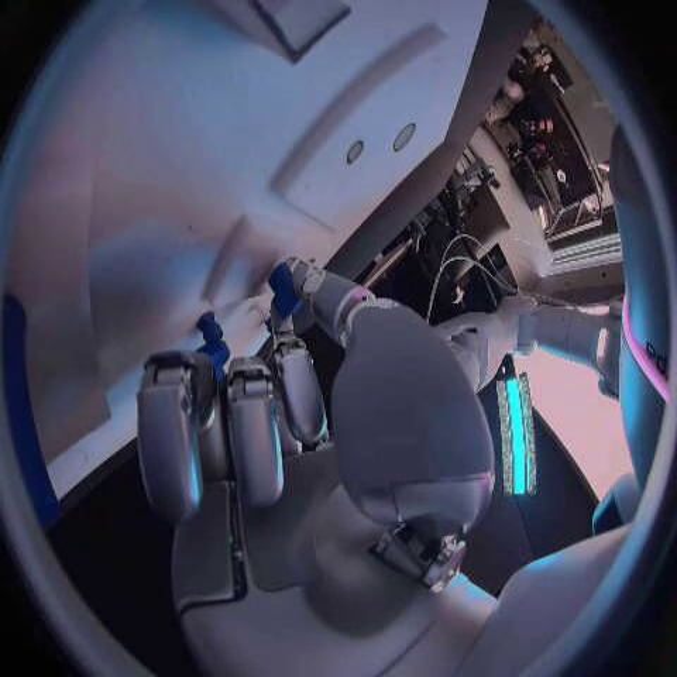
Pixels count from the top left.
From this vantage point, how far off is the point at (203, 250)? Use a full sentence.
From the viewpoint of this photo, the point at (203, 250) is 7.4 cm away.
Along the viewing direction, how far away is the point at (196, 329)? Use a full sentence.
Along the camera's viewing axis, the point at (196, 329) is 11.6 cm out.
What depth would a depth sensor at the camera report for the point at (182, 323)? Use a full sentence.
Relative to the camera, the point at (182, 323) sits at a depth of 9.8 cm.
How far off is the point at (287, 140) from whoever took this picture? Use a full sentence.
Measured from the camera, the point at (287, 140) is 6.2 cm away.
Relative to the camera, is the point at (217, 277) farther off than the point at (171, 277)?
yes
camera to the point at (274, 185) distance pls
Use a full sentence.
The distance from the camera to the point at (274, 185) is 7.7 cm.
